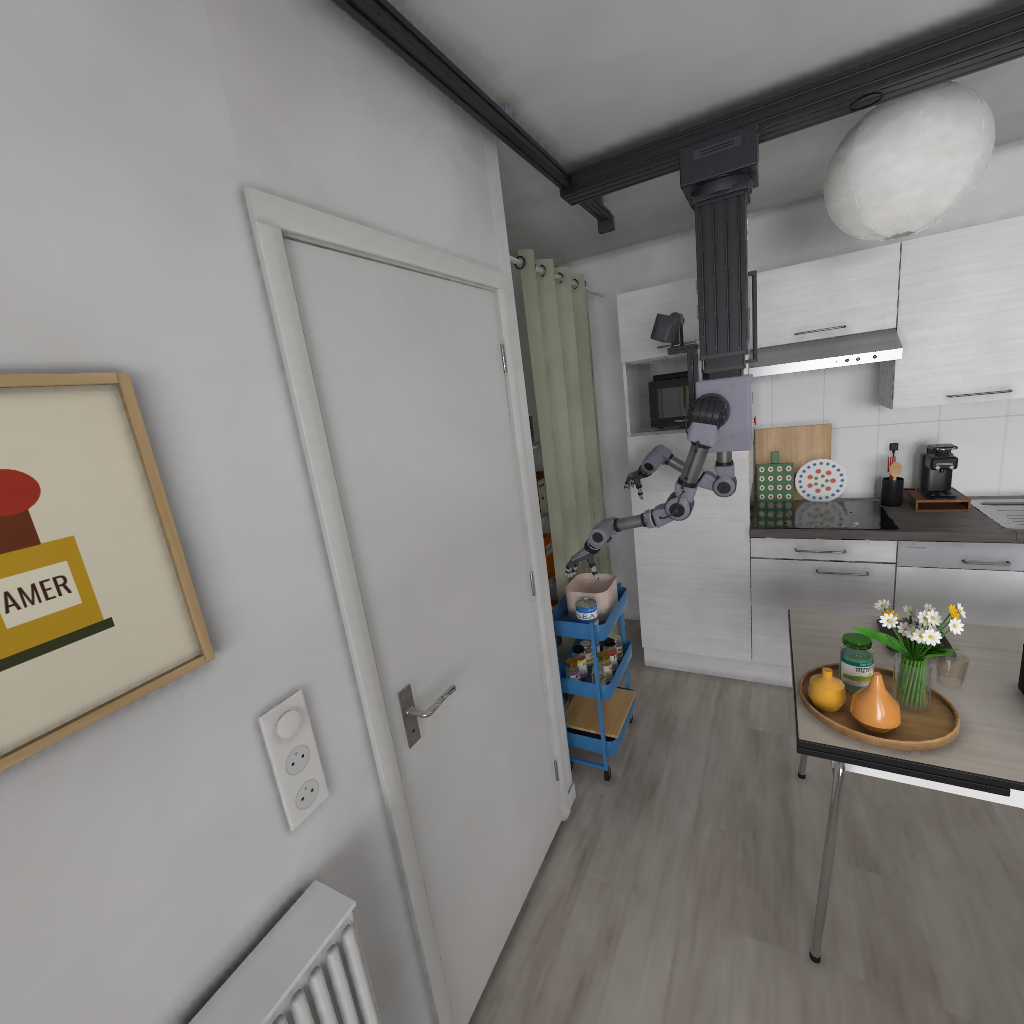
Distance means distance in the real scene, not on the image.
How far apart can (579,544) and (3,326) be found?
7.473 feet

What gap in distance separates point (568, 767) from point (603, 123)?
2.362m

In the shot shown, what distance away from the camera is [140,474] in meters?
0.643

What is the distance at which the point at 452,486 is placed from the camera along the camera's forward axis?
1289 millimetres

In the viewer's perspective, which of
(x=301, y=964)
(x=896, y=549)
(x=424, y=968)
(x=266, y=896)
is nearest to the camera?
(x=301, y=964)

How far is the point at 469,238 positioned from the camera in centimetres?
136.3

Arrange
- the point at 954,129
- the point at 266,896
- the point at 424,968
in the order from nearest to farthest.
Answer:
the point at 266,896 → the point at 424,968 → the point at 954,129

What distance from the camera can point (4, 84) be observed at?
537 mm

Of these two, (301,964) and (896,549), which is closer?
(301,964)

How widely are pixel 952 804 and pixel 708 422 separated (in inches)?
69.28

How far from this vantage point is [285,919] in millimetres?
804

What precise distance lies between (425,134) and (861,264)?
2042mm

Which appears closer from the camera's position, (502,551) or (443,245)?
(443,245)

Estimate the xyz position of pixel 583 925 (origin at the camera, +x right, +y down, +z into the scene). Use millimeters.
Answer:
(235, 1360, 1565)

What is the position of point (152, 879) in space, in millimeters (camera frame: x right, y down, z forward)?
(-501, 512, 663)

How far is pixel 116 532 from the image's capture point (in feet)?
2.032

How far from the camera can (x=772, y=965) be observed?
139.5cm

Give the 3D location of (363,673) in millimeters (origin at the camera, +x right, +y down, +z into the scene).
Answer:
(-308, 334, 986)

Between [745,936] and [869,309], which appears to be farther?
[869,309]

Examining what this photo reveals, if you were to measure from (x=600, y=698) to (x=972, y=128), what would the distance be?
2.195 m

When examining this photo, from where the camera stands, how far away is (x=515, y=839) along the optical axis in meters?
1.599

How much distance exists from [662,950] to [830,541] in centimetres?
179.4

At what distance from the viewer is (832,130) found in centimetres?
174.9
